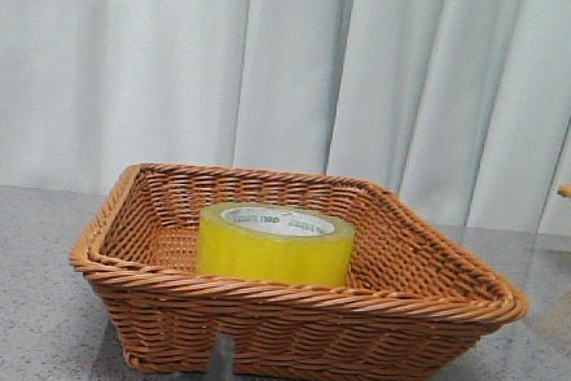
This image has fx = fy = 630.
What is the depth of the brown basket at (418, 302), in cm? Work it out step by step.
Real span ~ 23.7 cm
Opposite edges: (72, 263), (514, 287)
Span in pixels = sqrt((514 - 72)**2 + (287 - 263)**2) = 443 px
Depth = focal length * real span / span in pixels = 630 * 23.7 / 443 = 33.7 cm
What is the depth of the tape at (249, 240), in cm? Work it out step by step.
Real span ~ 10.5 cm
Opposite edges: (198, 235), (351, 251)
Span in pixels = sqrt((351 - 198)**2 + (251 - 235)**2) = 154 px
Depth = focal length * real span / span in pixels = 630 * 10.5 / 154 = 43.0 cm
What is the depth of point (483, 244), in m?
0.734
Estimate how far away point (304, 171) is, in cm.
78.4
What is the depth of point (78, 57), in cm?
73.0
